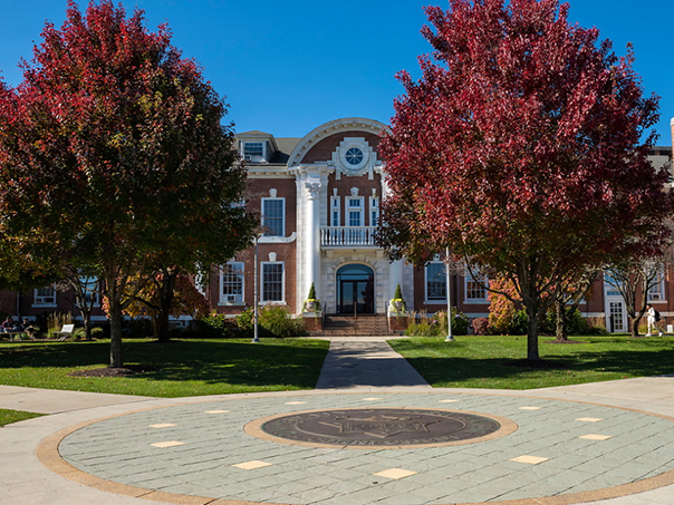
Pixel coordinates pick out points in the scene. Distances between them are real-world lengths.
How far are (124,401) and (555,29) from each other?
12.6 meters

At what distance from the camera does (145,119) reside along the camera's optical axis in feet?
49.4

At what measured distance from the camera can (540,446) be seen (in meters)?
6.74

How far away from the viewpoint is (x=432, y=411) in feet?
30.6

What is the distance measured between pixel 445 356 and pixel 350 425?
40.4 ft

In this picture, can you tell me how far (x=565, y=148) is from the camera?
13960mm

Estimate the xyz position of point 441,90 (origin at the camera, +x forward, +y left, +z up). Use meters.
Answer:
(17.48, -2.90, 4.49)

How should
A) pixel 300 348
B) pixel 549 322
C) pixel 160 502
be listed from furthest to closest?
pixel 549 322
pixel 300 348
pixel 160 502

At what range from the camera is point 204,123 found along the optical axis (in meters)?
16.6

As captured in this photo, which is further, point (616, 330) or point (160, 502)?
point (616, 330)

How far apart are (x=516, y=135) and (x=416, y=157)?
120 inches

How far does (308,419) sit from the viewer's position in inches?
344

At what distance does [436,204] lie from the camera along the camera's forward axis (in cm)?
1535

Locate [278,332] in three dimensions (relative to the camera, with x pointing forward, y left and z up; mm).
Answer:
(31487, 2860, -3952)

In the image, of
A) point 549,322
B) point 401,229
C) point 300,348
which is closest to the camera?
point 401,229

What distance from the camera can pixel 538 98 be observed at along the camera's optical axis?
14857mm

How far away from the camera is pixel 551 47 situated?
1479cm

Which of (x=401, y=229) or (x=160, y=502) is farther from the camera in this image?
(x=401, y=229)

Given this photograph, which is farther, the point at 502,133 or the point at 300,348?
the point at 300,348

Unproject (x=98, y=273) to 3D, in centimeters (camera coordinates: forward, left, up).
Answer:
(1799, 656, -59)

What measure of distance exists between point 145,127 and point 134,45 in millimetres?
2868

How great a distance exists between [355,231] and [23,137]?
894 inches

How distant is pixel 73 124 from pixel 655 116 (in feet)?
46.2
